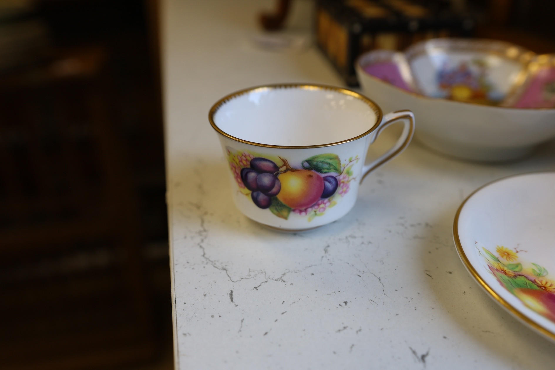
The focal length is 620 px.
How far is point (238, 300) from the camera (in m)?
0.271
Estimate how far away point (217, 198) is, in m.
0.338
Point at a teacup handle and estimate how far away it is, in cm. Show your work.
Position in the image: (399, 142)
Opposite edges: (361, 182), (410, 111)
Apparent size = √((410 − 361)² + (182 − 111)²) = 86 px
Real size ≈ 4.4 cm
Depth = focal length × real size ÷ apparent size = 620 × 4.4 ÷ 86 = 31.7 cm
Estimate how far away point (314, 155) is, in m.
0.274
